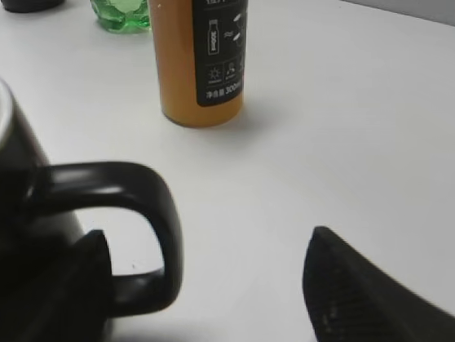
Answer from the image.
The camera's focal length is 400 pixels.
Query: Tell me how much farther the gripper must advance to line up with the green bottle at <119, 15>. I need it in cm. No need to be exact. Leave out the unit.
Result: 28
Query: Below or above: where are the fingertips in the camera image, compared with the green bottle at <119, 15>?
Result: below
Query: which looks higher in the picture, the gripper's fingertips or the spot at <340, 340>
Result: the gripper's fingertips
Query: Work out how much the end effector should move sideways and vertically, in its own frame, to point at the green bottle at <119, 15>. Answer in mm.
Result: left 73, then up 59
